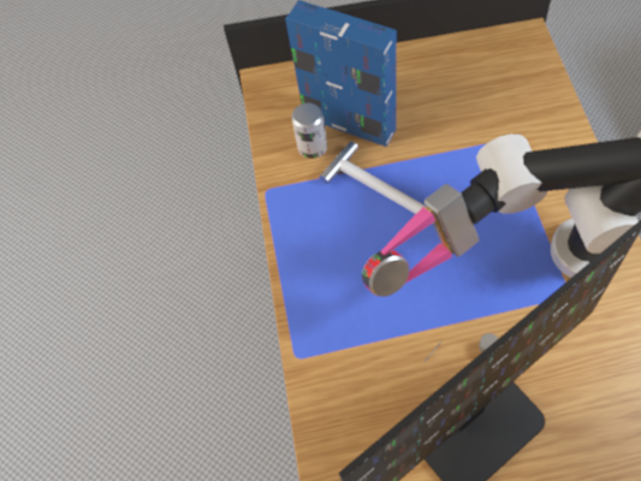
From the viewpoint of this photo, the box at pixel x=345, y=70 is 1.46 meters away.
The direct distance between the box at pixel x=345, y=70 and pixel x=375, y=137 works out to 0.21 meters.
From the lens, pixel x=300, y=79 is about 1.57 meters away.
